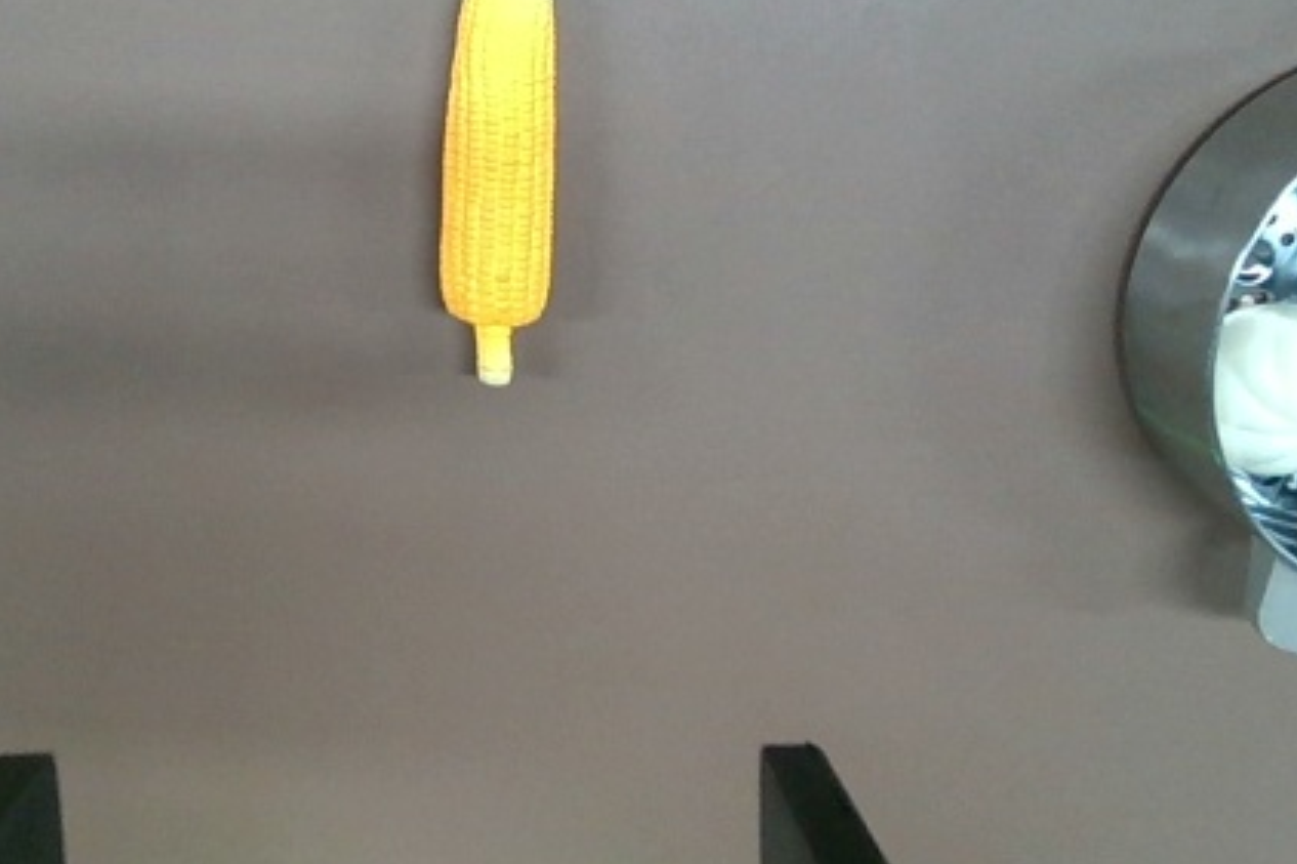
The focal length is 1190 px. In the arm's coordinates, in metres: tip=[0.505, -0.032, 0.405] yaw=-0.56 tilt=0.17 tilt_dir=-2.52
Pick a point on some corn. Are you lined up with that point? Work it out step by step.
Corn: at (496, 241)
Going straight down, the gripper lands at: (513, 240)
Offset right in the picture ≈ -0.007 m
Offset up in the picture ≈ -0.001 m
Picture right, in the arm's axes = (cos(yaw), sin(yaw)) = (cos(-0.56), sin(-0.56)) = (0.847, -0.531)
Picture up, in the arm's axes = (-sin(yaw), cos(yaw)) = (0.531, 0.847)
Move = offset right · picture right + offset up · picture up = -0.007 · (0.847, -0.531) + (-0.001) · (0.531, 0.847) = (-0.006, 0.003) m
New position = tip + move = (0.505, -0.032) + (-0.006, 0.003) = (0.499, -0.029) m
Distance to move = √((-0.006)² + 0.003²) = 0.007 m
Lined up (within 0.02 m)? 0.007 < 0.02, so yes
